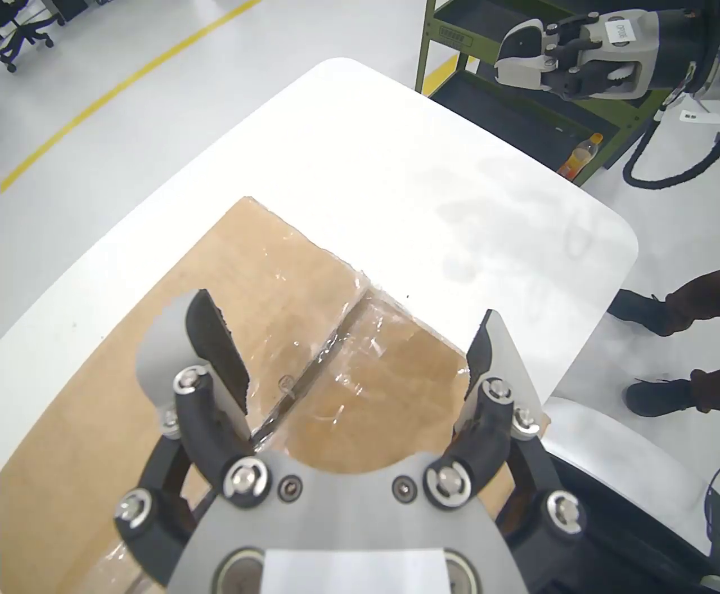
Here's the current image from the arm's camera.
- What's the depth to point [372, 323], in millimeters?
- 159mm.
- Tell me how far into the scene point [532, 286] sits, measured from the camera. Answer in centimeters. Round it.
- 33cm.
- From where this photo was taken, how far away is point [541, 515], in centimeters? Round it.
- 6cm.
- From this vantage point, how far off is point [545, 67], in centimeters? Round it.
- 21cm.
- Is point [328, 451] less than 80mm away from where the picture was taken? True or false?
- False.
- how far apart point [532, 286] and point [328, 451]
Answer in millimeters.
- 320mm.
